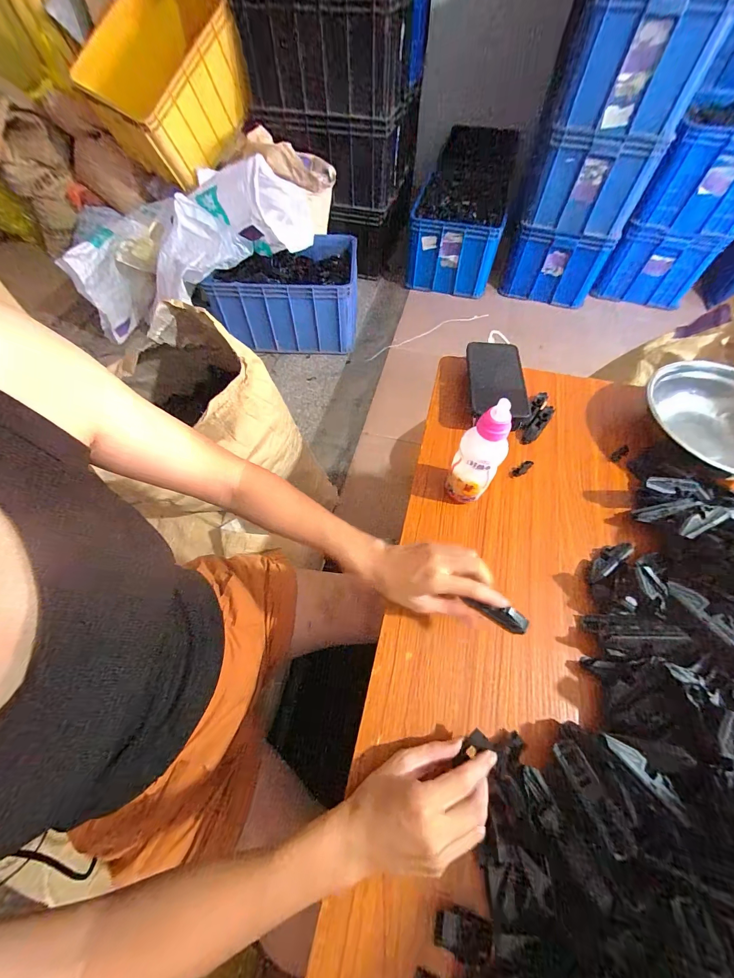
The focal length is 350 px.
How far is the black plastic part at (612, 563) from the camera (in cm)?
40.4
